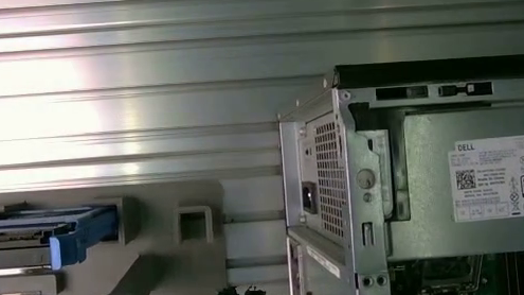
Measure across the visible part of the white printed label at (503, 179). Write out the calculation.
Actual span ≈ 4.1 cm
Opposite edges: (500, 138), (507, 216)
Span in pixels = √((507 − 500)² + (216 − 138)²) = 78 px
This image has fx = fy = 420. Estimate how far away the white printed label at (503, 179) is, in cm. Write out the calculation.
Depth = focal length × actual span ÷ span in pixels = 420 × 4.1 ÷ 78 = 22.1 cm
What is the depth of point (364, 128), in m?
0.206
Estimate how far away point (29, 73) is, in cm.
37.5
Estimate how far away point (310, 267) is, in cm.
29.0
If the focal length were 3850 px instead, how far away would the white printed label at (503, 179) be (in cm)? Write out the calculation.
Depth = focal length × actual span ÷ span in pixels = 3850 × 4.1 ÷ 78 = 202.4 cm
